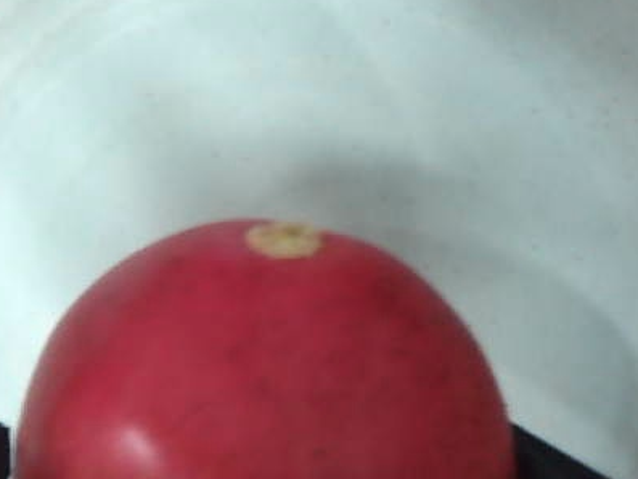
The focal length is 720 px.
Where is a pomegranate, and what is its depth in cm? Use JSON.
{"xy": [261, 450], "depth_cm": 8.1}
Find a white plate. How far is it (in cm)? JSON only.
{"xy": [45, 81], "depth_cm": 15.2}
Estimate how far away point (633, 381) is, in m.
0.142
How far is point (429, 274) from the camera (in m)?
0.146
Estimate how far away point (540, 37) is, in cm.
13.7
